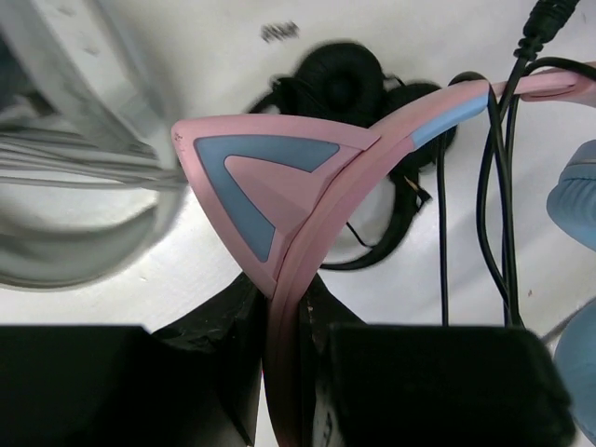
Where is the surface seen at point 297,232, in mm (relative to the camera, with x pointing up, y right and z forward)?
(-1, 0, 97)

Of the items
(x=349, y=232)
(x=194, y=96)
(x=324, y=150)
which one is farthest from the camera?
(x=349, y=232)

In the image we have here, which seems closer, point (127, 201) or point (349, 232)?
point (127, 201)

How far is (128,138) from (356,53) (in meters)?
0.16

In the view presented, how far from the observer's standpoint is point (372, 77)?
10.32 inches

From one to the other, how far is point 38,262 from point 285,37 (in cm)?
24.7

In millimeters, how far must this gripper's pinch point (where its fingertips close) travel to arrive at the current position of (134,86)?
135

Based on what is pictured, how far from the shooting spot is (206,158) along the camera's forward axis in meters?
0.09

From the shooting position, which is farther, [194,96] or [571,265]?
[571,265]

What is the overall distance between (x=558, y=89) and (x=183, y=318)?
0.12 metres

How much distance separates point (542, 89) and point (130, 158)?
227 mm

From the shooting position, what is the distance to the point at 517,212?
1.136 ft

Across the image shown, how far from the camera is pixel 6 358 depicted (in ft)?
0.11

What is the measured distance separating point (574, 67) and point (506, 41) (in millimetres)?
271

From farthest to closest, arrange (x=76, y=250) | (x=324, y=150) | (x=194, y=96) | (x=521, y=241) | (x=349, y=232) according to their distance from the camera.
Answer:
(x=521, y=241) → (x=349, y=232) → (x=194, y=96) → (x=76, y=250) → (x=324, y=150)

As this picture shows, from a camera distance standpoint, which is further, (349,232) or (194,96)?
(349,232)

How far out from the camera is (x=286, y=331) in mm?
101

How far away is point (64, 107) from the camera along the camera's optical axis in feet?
0.62

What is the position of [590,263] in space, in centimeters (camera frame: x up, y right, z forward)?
(-3.7, 29.9, 36.9)

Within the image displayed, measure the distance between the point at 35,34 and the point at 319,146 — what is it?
0.580ft

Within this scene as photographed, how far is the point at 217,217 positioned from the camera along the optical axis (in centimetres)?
9.5

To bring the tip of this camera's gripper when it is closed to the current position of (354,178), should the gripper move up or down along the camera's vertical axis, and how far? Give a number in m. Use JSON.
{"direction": "up", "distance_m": 0.029}

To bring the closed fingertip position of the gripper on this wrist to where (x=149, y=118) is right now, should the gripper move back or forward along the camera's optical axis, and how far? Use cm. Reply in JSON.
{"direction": "forward", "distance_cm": 7.1}

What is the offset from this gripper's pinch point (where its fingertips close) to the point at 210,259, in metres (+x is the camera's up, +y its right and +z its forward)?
(-0.011, -0.067, 0.159)

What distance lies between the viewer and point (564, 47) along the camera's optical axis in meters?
0.33

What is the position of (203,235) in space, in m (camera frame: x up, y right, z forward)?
(-0.007, -0.079, 0.304)

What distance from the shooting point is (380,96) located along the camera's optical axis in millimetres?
270
